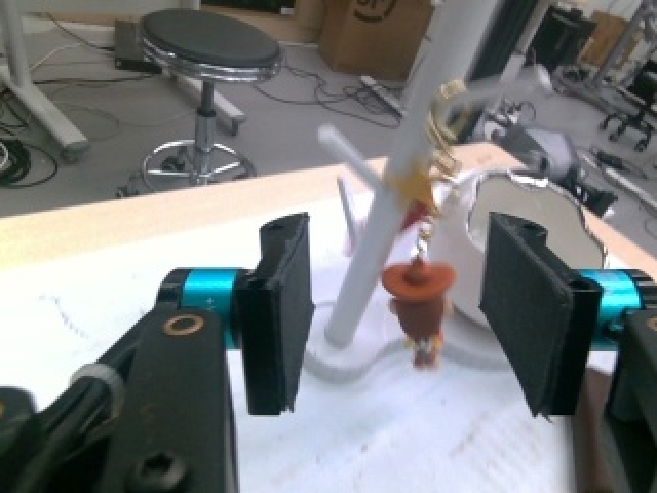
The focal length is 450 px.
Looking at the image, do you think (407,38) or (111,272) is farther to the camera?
(407,38)

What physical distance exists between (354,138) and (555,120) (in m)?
1.90

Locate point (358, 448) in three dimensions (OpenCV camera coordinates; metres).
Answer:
(0.018, 0.120, 0.263)

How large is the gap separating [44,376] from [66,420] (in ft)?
0.76

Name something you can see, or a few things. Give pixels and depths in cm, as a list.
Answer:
- small orange-red figure charm (417, 307): 22.5 cm
- white stand (391, 218): 23.2 cm

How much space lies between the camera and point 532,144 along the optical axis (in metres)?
1.88

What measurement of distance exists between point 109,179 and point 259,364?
144.4 cm

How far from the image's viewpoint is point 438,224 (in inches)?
12.73

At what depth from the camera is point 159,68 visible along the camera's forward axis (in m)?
1.90

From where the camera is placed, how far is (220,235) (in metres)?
0.37

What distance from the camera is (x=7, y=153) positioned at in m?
1.30

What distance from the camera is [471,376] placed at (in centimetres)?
32.4

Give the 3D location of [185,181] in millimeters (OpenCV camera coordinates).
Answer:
(-415, -190, 1337)

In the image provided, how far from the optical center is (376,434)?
0.27m

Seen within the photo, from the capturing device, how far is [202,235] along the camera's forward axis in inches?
14.34

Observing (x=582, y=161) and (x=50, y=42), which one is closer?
(x=50, y=42)

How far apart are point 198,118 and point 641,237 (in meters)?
2.09

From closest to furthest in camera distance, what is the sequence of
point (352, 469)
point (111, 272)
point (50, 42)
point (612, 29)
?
point (352, 469) → point (111, 272) → point (50, 42) → point (612, 29)
